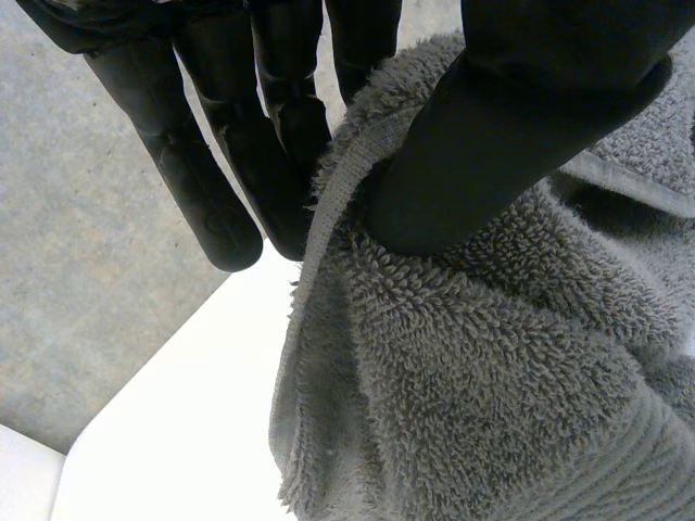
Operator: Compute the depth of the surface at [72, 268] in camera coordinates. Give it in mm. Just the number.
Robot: 628
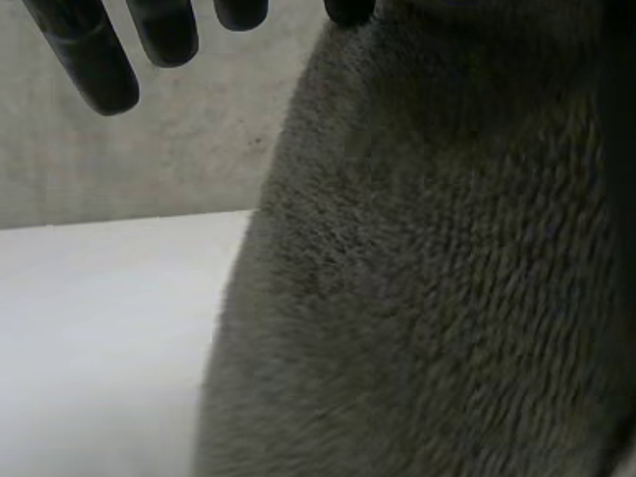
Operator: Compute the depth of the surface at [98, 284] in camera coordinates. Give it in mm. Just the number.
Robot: 500
